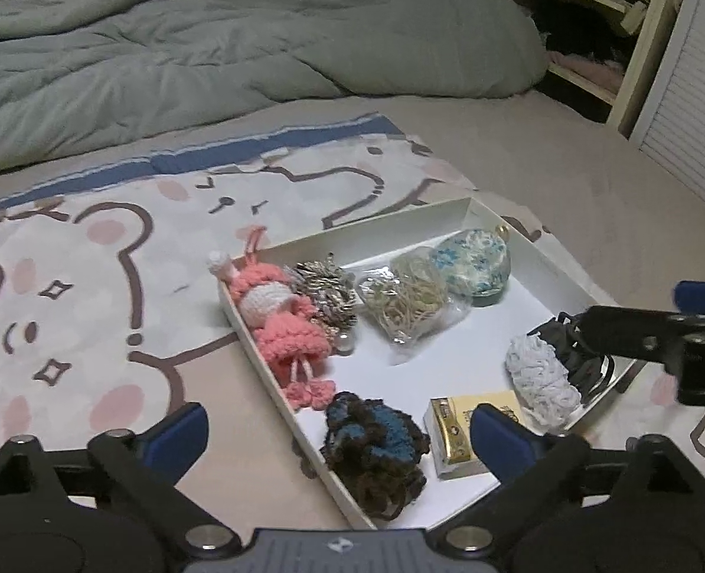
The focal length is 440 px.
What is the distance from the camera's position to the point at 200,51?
0.667 metres

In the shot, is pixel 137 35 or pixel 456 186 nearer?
pixel 456 186

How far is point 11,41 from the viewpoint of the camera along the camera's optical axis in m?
0.558

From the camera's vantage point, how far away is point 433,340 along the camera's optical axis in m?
0.395

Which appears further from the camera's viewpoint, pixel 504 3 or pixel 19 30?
pixel 504 3

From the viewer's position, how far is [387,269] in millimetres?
446

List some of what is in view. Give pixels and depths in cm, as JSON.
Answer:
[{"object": "blue floral pouch", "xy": [473, 268], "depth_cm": 43.1}, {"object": "white scrunchie", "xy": [541, 377], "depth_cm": 32.8}, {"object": "pink crochet doll", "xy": [281, 318], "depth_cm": 33.7}, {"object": "yellow packet", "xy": [450, 427], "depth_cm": 30.0}, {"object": "rumpled grey duvet", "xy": [163, 64], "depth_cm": 63.3}, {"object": "silver tassel charm", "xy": [329, 289], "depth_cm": 37.7}]

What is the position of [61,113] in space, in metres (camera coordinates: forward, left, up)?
(0.533, 0.445, 0.274)

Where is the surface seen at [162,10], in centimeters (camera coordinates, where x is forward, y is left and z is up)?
(74.8, 40.1, 60.0)

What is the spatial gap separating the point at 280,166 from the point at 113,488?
0.536 metres

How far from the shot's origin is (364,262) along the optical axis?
45.9cm

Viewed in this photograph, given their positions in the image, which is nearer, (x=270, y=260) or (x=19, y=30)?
(x=270, y=260)

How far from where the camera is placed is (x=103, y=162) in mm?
554

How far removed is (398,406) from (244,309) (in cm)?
14.5

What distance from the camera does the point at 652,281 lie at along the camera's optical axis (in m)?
0.560

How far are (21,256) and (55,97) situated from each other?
32.4 cm

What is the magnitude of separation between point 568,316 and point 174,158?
0.537m

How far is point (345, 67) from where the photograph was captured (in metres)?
0.792
